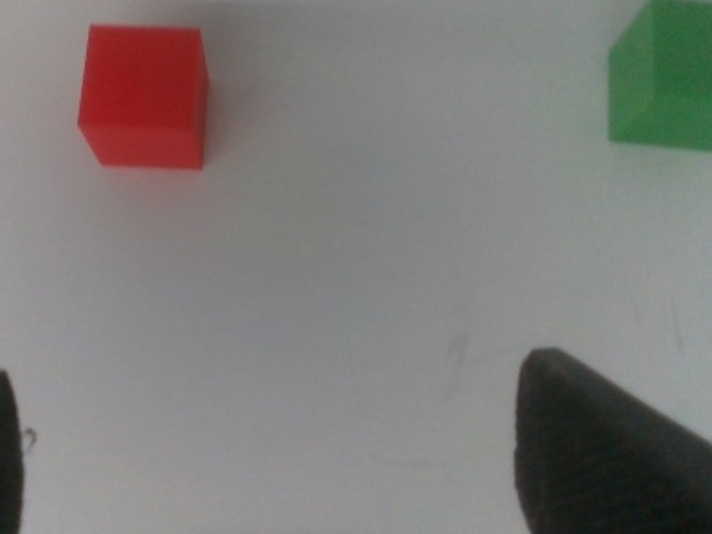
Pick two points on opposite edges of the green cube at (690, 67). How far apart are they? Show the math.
Real size ≈ 6.8 cm
Edge pixels: (690, 0), (690, 148)
Apparent size = 148 − 0 = 148 px
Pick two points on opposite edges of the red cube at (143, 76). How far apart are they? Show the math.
Real size ≈ 6.5 cm
Edge pixels: (141, 166), (145, 27)
Apparent size = √((145 − 141)² + (166 − 27)²) = 139 px
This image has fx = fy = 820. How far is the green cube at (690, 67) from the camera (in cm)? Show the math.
Depth = focal length × real size ÷ apparent size = 820 × 6.8 ÷ 148 = 37.7 cm
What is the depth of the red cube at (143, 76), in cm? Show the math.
Depth = focal length × real size ÷ apparent size = 820 × 6.5 ÷ 139 = 38.3 cm
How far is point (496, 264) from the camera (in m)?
0.376
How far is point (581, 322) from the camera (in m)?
0.365
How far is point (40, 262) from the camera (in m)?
0.387
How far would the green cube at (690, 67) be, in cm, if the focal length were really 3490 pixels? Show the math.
Depth = focal length × real size ÷ apparent size = 3490 × 6.8 ÷ 148 = 160.4 cm
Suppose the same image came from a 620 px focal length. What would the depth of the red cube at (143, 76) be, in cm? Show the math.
Depth = focal length × real size ÷ apparent size = 620 × 6.5 ÷ 139 = 29.0 cm
